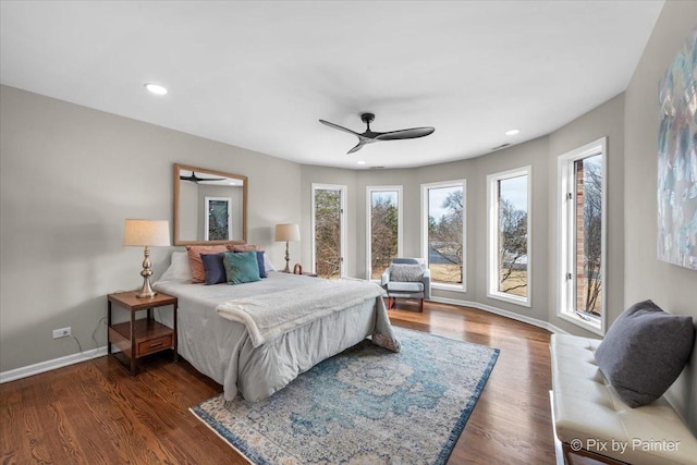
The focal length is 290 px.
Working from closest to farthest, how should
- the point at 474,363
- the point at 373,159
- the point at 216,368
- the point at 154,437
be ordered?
the point at 154,437, the point at 216,368, the point at 474,363, the point at 373,159

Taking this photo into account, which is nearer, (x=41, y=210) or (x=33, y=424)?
(x=33, y=424)

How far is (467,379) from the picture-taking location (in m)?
2.52

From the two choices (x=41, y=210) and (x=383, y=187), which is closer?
(x=41, y=210)

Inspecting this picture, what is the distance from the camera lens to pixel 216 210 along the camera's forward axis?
3.96 metres

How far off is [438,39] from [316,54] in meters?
0.83

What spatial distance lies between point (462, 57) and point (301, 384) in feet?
9.30

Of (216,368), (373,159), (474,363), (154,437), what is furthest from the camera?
(373,159)

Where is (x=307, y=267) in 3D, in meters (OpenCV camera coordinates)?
(-0.76, 0.65, 5.34)

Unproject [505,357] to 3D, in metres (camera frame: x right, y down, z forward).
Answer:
(1.63, 1.29, 2.96)

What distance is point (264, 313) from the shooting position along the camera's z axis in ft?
7.10

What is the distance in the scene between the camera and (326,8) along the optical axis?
1603 mm

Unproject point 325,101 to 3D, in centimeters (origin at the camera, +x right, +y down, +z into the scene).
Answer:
(-22, -126, 276)

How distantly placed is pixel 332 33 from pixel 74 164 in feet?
9.26

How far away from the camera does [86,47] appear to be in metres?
1.96

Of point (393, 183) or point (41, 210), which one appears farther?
point (393, 183)

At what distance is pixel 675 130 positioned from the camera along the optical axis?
4.63 ft

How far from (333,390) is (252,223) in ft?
9.54

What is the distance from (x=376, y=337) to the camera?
3.20m

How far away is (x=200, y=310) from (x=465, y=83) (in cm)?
299

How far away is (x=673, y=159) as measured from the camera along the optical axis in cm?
144

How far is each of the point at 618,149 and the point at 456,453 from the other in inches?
118

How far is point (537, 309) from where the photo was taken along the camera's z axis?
4.00 meters
